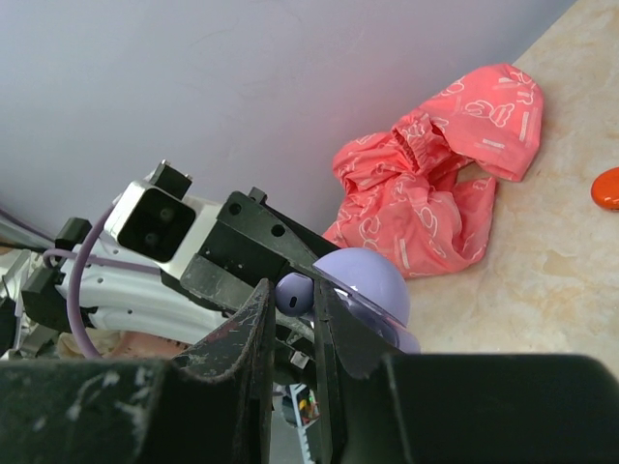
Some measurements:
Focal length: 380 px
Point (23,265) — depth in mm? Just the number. 604
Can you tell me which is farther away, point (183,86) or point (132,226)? point (183,86)
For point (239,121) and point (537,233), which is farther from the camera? point (239,121)
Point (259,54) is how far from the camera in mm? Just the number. 588
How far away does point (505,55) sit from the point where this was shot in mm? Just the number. 669
